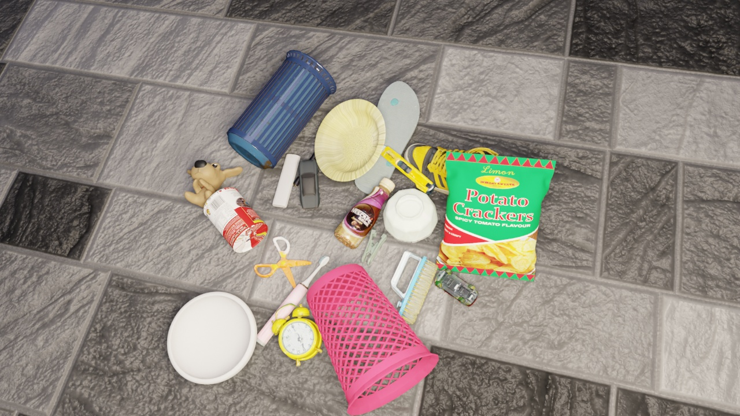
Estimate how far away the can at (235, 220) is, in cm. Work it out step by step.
Opposite edges: (212, 194), (256, 245)
True size parallel to the image plane ~ 14.5 cm
Size in pixels = sqrt((256 - 212)**2 + (245 - 194)**2) = 67 px
Focal length ~ 530 px
Distance from the camera = focal length * true size / size in pixels = 530 * 14.5 / 67 = 114.7 cm
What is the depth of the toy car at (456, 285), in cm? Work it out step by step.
Opposite edges: (436, 273), (476, 299)
True size parallel to the image plane ~ 9.5 cm
Size in pixels = sqrt((476 - 436)**2 + (299 - 273)**2) = 48 px
Distance from the camera = focal length * true size / size in pixels = 530 * 9.5 / 48 = 104.9 cm
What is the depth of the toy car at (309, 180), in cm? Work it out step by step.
Opposite edges: (307, 159), (309, 208)
True size parallel to the image plane ~ 10.7 cm
Size in pixels = sqrt((309 - 307)**2 + (208 - 159)**2) = 49 px
Distance from the camera = focal length * true size / size in pixels = 530 * 10.7 / 49 = 115.7 cm
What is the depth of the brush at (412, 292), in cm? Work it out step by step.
Opposite edges: (426, 256), (400, 315)
True size parallel to the image plane ~ 12.8 cm
Size in pixels = sqrt((426 - 400)**2 + (315 - 256)**2) = 64 px
Distance from the camera = focal length * true size / size in pixels = 530 * 12.8 / 64 = 106.0 cm
